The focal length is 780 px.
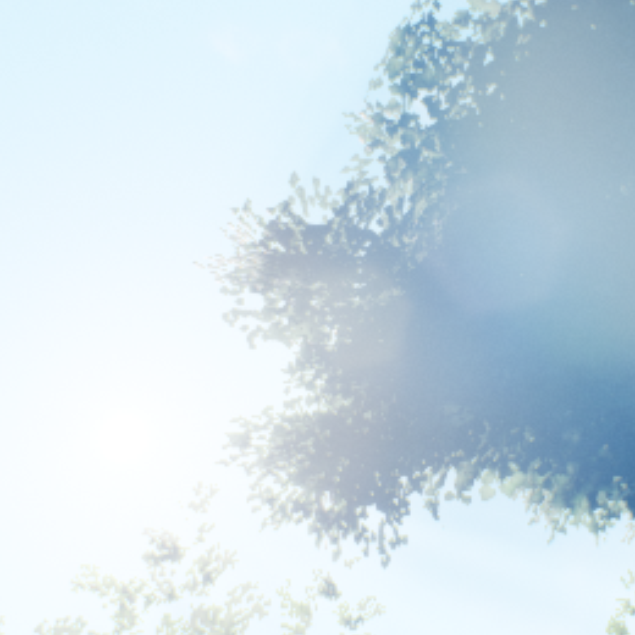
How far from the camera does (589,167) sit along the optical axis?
67.2 feet

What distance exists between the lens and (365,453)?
19831 mm

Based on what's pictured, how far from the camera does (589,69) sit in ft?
63.6

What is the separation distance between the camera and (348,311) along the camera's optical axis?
22.3 m

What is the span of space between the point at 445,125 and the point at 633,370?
964 cm

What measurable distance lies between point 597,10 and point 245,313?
1661cm

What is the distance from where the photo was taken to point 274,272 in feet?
77.2

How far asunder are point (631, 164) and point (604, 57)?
4812 millimetres

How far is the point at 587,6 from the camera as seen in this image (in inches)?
753

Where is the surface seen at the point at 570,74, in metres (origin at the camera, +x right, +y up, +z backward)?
(6.13, 5.86, -17.85)

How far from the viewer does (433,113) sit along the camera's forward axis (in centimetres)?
2299

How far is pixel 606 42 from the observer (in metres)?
18.8

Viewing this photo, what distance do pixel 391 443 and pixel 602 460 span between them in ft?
32.8

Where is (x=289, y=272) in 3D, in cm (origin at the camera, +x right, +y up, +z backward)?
(-64, 137, -2265)

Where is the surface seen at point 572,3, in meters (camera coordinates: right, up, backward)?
(6.24, 7.63, -17.94)

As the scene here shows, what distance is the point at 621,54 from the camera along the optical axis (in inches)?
701

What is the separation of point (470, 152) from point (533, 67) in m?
4.31

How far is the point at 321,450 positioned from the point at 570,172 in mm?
9552
